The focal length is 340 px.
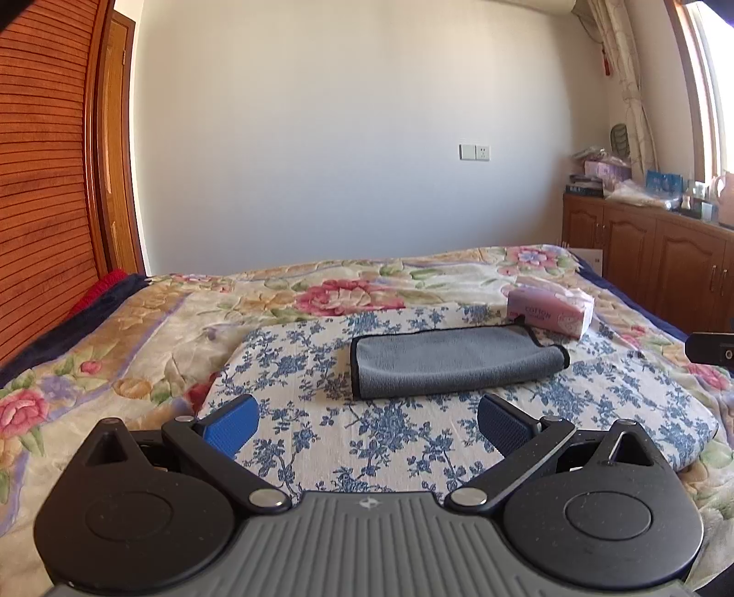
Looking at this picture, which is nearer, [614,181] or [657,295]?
[657,295]

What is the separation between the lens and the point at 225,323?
745 mm

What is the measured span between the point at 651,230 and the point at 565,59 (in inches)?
50.86

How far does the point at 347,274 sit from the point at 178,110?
5.085 feet

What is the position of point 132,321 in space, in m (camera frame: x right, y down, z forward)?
(-0.553, 0.008, 0.654)

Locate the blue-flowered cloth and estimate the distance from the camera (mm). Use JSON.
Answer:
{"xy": [390, 436], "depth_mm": 356}

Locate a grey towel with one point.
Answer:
(454, 363)

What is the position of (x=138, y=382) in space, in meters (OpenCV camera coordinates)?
(-0.407, 0.112, 0.491)

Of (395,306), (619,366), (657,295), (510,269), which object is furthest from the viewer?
(657,295)

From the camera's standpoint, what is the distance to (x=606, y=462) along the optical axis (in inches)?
2.56

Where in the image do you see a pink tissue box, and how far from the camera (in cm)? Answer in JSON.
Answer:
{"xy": [551, 312], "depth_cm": 56.2}

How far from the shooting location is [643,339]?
55.2 cm

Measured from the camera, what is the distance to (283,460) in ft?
1.061

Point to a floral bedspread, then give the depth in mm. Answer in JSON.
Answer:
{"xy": [138, 322], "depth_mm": 656}

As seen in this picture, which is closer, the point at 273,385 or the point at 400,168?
the point at 273,385

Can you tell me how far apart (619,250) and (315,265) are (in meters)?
1.447

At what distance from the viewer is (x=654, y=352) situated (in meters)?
0.501

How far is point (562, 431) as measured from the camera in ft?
0.281

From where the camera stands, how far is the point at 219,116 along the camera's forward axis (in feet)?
4.959

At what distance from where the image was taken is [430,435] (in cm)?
35.3

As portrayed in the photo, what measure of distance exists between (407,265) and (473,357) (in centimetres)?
61.7
